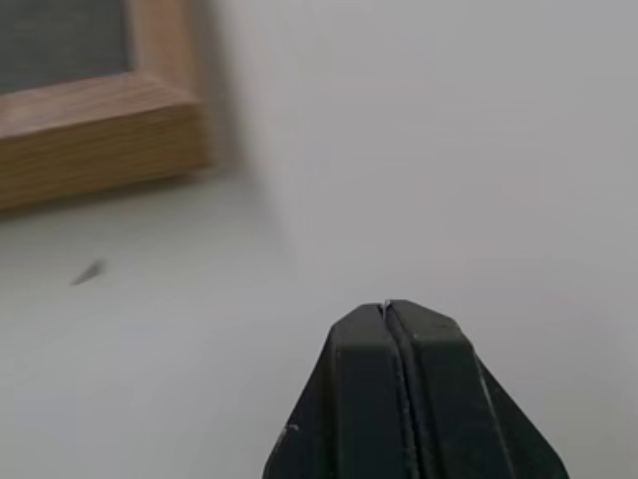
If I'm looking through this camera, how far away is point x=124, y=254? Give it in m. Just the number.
0.122
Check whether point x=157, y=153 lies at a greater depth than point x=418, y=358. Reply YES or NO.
YES
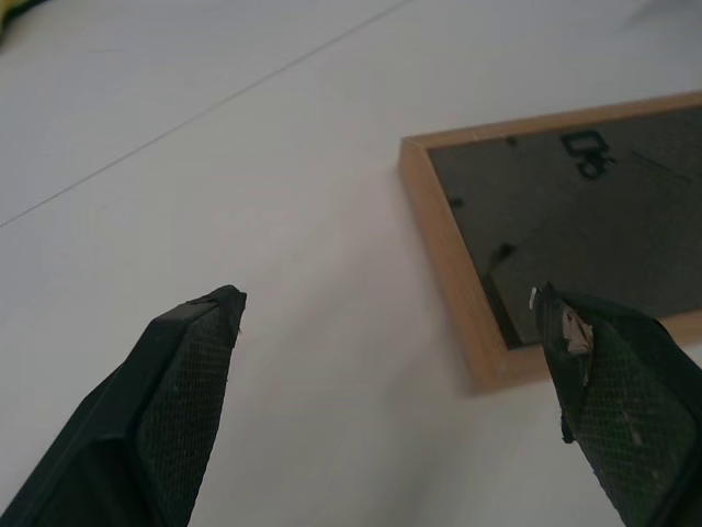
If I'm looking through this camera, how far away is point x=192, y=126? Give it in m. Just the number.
0.235
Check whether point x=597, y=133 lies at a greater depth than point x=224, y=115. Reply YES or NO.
NO
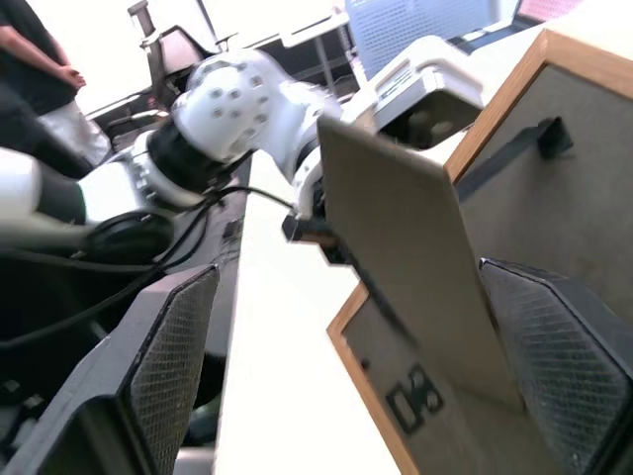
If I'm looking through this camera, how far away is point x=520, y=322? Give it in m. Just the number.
0.085
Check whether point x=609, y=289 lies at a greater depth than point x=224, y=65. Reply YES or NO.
NO
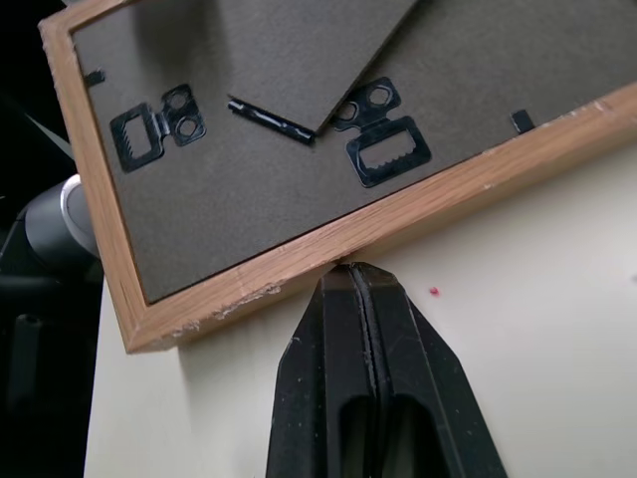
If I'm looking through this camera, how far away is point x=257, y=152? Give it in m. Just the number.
0.110
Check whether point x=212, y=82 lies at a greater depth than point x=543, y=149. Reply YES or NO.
YES
